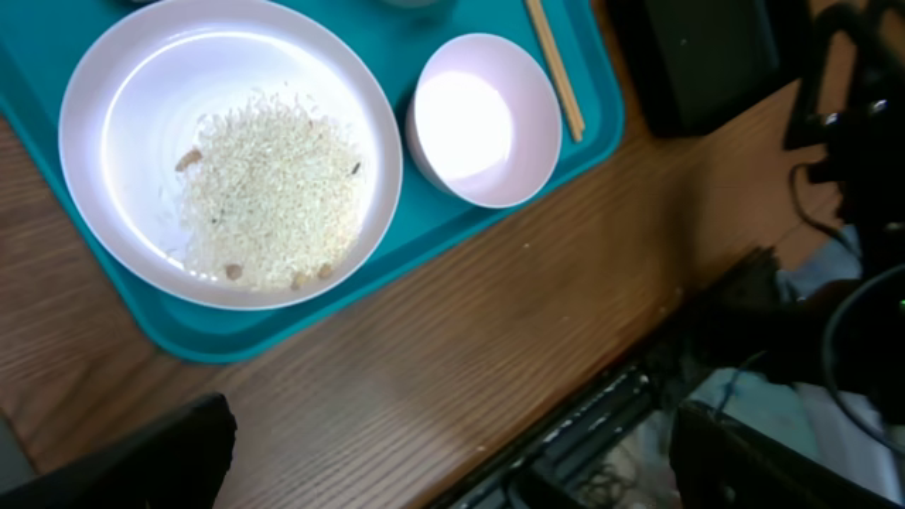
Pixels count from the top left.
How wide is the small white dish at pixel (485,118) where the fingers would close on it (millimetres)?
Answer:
118 millimetres
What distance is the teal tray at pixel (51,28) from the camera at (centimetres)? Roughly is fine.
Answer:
24 centimetres
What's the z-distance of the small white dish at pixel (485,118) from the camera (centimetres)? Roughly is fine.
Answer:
37 centimetres
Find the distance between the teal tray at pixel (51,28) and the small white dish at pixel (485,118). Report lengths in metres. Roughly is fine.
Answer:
0.27 metres
